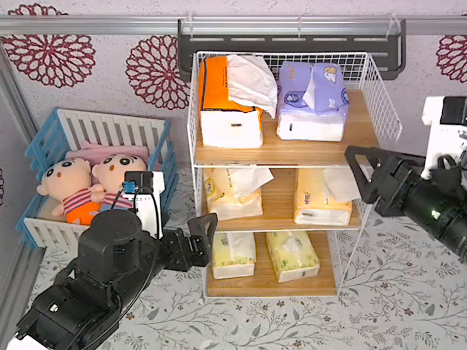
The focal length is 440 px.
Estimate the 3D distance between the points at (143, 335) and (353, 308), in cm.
46.1
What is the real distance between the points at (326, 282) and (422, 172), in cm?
56.2
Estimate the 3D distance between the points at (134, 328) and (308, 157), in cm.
53.7
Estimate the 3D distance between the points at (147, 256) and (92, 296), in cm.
8.9
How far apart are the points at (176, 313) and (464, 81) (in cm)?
90.4
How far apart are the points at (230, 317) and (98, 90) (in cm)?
64.4
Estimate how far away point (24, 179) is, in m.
1.04
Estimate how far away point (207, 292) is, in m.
0.98
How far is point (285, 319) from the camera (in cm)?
95.0
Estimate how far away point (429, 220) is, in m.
0.47
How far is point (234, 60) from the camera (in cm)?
70.9
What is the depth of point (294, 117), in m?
0.67
